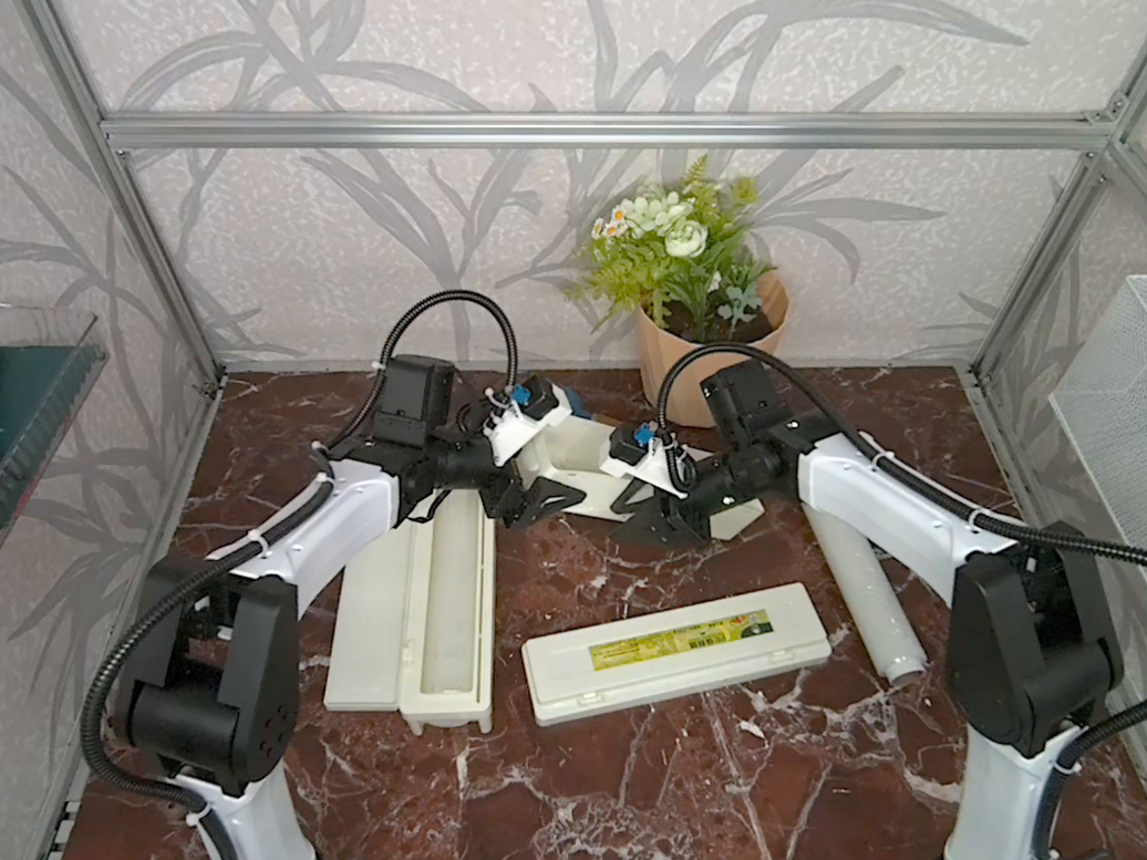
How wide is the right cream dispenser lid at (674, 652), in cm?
9.1
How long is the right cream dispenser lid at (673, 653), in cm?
34.4
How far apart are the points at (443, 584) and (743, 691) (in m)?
0.357
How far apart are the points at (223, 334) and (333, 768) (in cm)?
67.2
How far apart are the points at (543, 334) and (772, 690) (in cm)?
60.3
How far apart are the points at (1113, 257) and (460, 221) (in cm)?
81.9
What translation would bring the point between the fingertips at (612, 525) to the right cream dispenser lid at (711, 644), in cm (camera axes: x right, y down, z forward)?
11.3, 13.8, 3.6
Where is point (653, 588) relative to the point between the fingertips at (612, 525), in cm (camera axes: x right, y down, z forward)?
5.7, 9.0, 11.8
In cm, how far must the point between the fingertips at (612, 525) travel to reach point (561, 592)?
16.0
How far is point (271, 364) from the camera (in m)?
1.253
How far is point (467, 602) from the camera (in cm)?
90.5
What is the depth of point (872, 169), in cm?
103.0
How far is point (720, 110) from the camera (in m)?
0.965
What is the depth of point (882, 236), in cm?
110.9
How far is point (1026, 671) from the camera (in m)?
0.510
